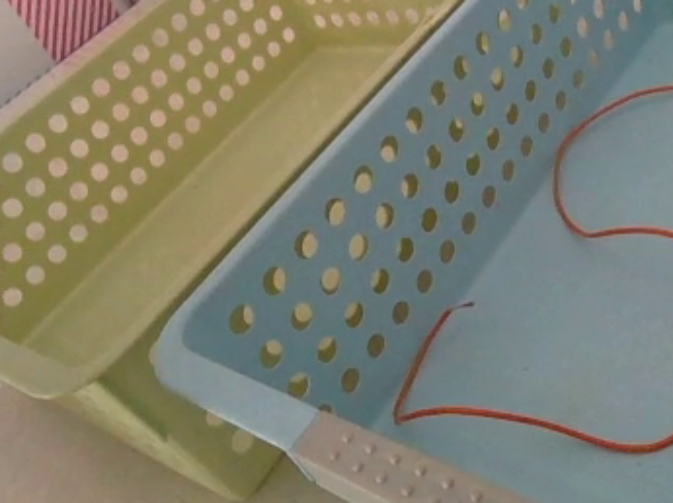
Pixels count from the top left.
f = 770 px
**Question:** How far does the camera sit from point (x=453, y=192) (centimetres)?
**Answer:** I'd say 27.2 cm.

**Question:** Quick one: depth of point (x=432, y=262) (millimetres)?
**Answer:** I'd say 268 mm.

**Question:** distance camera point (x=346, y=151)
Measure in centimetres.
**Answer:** I'd say 23.6 cm.

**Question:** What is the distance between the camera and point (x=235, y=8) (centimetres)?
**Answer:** 45.8 cm, roughly.

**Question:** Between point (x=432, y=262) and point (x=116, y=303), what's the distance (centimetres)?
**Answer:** Close to 18.5 cm.

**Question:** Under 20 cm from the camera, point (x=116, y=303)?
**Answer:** No

